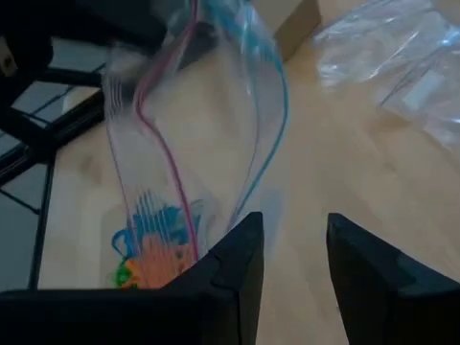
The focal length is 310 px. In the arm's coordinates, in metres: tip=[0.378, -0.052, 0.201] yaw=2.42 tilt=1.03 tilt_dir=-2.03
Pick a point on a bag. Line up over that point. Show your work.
Bag: at (196, 116)
Going straight down, the gripper lands at: (370, 322)
Gap right in the picture: about -0.206 m
Gap up in the picture: about 0.309 m
Picture right, in the arm's axes = (cos(yaw), sin(yaw)) = (cos(2.42), sin(2.42)) = (-0.751, 0.661)
Picture up, in the arm's axes = (-sin(yaw), cos(yaw)) = (-0.661, -0.751)
Move = gap right * picture right + gap up * picture up = -0.206 * (-0.751, 0.661) + 0.309 * (-0.661, -0.751) = (-0.050, -0.368) m
Goal = tip + move = (0.378, -0.052) + (-0.050, -0.368) = (0.328, -0.420) m
Distance to move = sqrt((-0.050)^2 + (-0.368)^2) = 0.371 m
Lined up already (within 0.02 m)? 0.371 >= 0.02, so no
